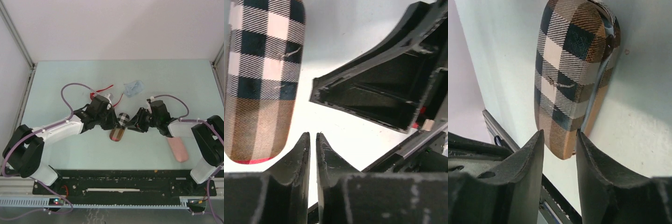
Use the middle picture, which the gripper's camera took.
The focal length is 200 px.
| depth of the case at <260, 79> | 15.3 centimeters |
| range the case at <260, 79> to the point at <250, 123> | 3.8 centimeters |
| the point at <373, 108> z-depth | 16.8 centimeters |
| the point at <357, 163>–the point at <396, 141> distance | 10.4 centimeters |
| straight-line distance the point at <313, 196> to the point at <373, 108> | 9.4 centimeters |
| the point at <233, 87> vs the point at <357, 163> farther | The point at <357, 163> |
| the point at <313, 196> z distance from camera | 9.7 centimeters |
